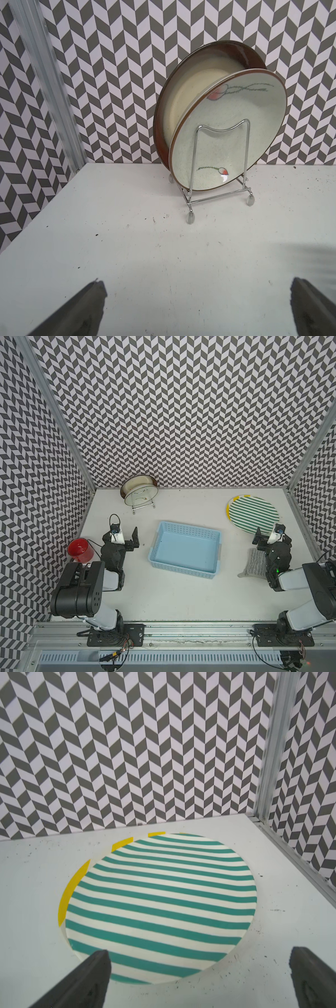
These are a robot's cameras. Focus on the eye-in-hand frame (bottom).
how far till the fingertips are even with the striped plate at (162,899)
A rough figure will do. around 0.14 meters
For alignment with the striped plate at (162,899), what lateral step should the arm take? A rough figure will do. left 0.03 meters
